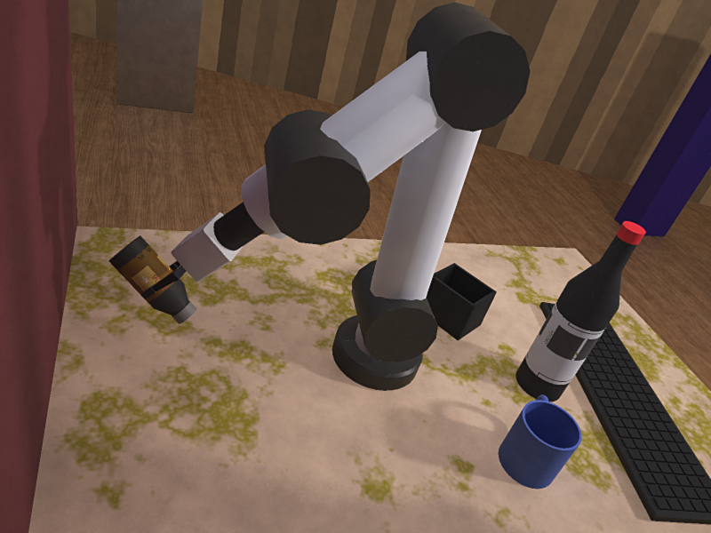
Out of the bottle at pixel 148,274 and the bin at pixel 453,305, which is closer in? The bottle.
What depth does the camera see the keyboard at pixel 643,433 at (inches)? 34.0 inches.
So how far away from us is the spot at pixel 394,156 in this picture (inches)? 23.7 inches.
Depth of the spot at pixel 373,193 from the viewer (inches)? 104.5 inches.
